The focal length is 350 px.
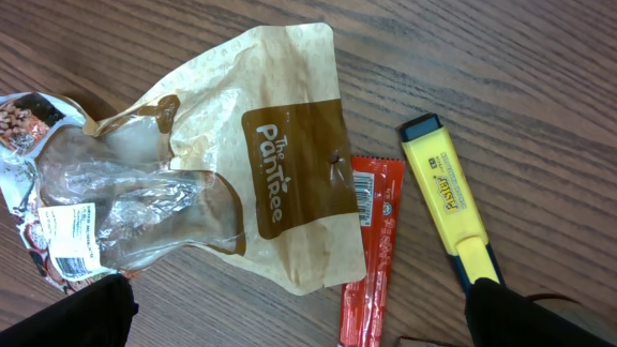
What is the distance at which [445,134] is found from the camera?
0.192 meters

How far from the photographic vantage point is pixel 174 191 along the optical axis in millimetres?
197

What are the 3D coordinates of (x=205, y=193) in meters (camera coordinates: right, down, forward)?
(-0.058, 0.011, 0.194)

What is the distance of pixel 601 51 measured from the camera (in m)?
0.189

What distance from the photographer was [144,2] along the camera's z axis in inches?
8.09

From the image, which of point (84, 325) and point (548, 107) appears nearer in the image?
point (84, 325)

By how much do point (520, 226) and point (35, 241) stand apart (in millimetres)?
305

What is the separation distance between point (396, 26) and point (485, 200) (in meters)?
0.116

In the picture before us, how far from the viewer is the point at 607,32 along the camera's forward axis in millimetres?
187

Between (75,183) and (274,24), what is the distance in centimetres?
15.0

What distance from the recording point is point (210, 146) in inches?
7.41

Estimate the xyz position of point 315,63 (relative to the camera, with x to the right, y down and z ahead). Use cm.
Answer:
(0.4, -6.3, 19.8)

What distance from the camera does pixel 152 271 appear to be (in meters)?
0.244

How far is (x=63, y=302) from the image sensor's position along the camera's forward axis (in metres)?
0.074

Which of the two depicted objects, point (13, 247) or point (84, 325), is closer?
point (84, 325)

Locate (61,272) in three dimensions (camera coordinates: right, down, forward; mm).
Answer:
(-157, 63, 217)

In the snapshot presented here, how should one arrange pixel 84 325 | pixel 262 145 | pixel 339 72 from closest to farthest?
pixel 84 325 < pixel 262 145 < pixel 339 72

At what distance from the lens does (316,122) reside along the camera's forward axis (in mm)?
197

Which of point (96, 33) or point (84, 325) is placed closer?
point (84, 325)

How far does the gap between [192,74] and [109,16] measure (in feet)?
0.235

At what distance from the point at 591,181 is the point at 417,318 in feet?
0.437

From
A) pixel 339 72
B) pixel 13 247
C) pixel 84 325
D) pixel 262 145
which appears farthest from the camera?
pixel 13 247

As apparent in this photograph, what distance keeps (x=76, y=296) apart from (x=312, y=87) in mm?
153
